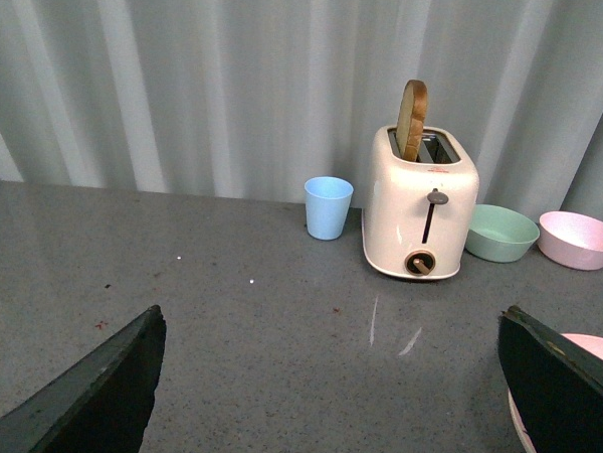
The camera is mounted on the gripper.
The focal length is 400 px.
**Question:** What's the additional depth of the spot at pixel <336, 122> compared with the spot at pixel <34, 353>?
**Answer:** 262 mm

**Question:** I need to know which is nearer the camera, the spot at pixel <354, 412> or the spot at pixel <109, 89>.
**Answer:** The spot at pixel <354, 412>

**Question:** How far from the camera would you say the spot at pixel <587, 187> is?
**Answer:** 689 mm

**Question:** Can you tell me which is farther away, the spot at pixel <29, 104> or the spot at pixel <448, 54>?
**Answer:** The spot at pixel <29, 104>

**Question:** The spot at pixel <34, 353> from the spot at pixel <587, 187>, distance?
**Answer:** 851 mm

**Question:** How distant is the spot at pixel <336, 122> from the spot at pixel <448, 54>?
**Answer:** 202 mm

